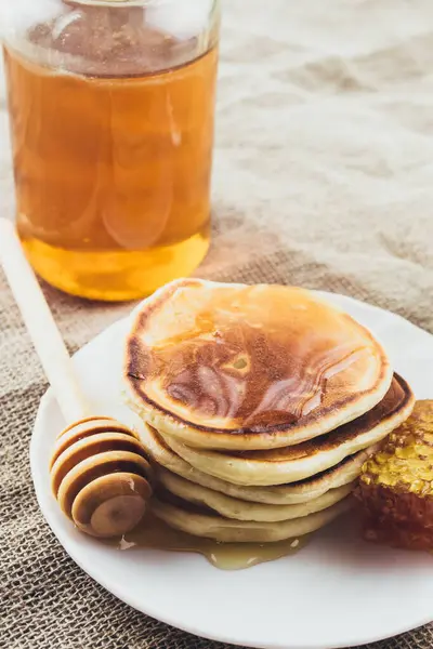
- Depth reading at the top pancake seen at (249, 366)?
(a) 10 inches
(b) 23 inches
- (b)
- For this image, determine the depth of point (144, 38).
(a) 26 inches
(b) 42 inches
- (a)
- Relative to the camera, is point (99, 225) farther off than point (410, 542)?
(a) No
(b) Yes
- (b)
